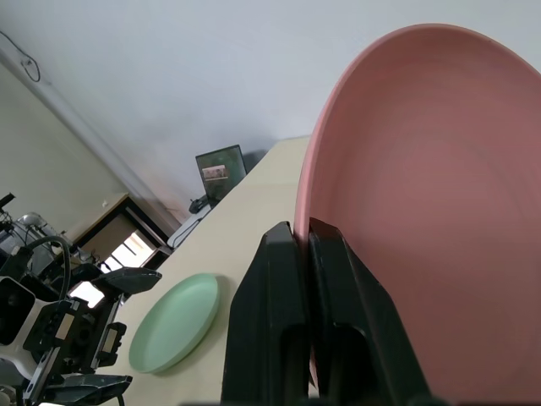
What depth does the camera see the surface at 489,52 at? Don't use digits.
=> Five inches
So how much further back is the surface at 184,249 than the surface at 524,133, then? Don't use digits.
=> Twenty-four inches
How much further from the lens than the surface at 433,205 is the surface at 74,381? Don't use digits.
=> Four inches
The surface at 74,381 is how far from the surface at 524,133? Don't use digits.
=> Twelve inches
Could you estimate how far the surface at 290,279 is from the camera? Don't use digits.
=> Three inches
dist the surface at 250,188 to the surface at 184,249? Don't use digits.
=> Eight inches
Is the surface at 250,188 out past 20 inches from the camera?
=> Yes
